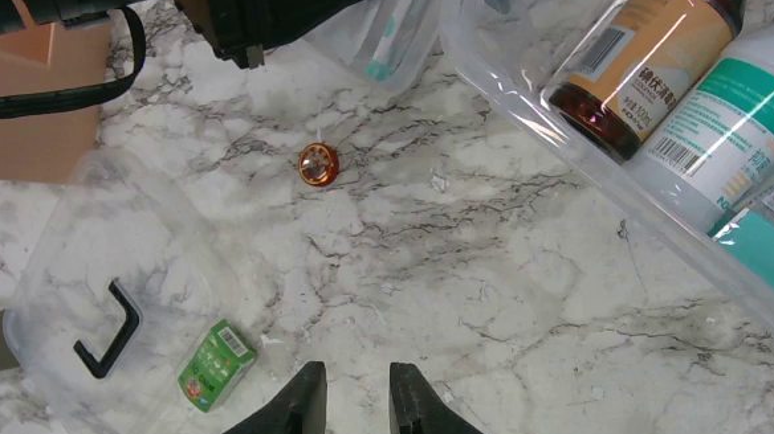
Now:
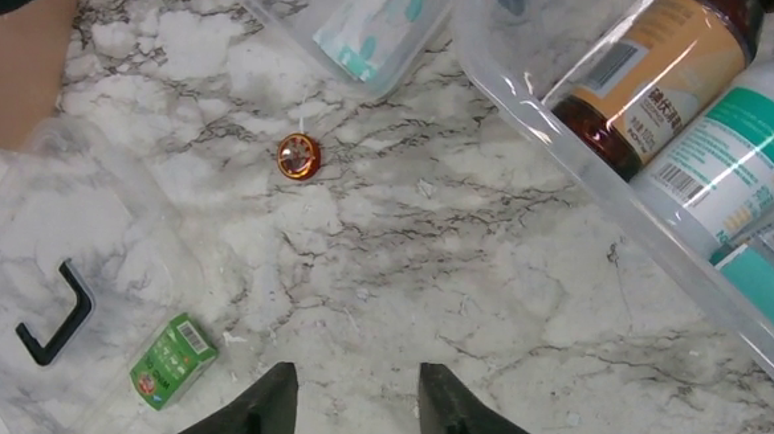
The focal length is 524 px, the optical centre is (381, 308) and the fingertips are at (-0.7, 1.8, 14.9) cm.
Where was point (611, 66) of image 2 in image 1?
[601, 51]
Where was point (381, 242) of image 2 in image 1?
[401, 238]
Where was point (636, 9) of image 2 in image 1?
out of view
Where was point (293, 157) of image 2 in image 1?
[313, 165]
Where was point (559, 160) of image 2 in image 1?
[553, 148]
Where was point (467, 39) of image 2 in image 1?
[454, 41]
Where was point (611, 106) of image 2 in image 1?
[604, 89]
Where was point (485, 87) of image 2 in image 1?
[475, 85]
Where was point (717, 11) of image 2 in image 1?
out of view
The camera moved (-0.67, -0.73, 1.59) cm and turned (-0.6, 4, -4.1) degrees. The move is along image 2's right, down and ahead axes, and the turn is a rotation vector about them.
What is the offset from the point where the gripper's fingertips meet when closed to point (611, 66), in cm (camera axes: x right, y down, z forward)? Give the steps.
Match in image 1: (601, 51)
Lens distortion: small
With the camera's turn undone = (601, 51) rotated by (0.6, -4, 4.1) degrees = (578, 66)
Disparity in x = 578 - 611 = -33 px
Pixels from centre = 578 - 381 = 197 px
Depth = (focal length * move right - pixels from centre * move ahead) / disparity = (524 * (-0.67) - 197 * 1.59) / (-33) = (-351.08 - 313.23) / (-33) = -664.31 / (-33) = 20.1 cm
Right of the camera = (x - centre x) * depth / focal length = (611 - 381) * 20.1 / 524 = 8.8 cm
Down from the camera = (y - centre y) * depth / focal length = (66 - 308) * 20.1 / 524 = -9.3 cm
Offset = (right, down, depth) - fingertips = (8.8, -9.3, 20.1) - (-0.7, 1.8, 14.9) = (9.5, -11.1, 5.2) cm
Is that point where the fingertips would close? no
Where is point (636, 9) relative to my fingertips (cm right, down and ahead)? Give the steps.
Match in image 1: out of view, so can't triangulate
Estimated depth ~ 23.1 cm
Right of the camera ~ 11.4 cm
Down from the camera ~ -13.4 cm
Offset = (right, down, depth) - fingertips = (11.4, -13.4, 23.1) - (-0.7, 1.8, 14.9) = (12.1, -15.2, 8.2) cm
Is that point where the fingertips would close? no
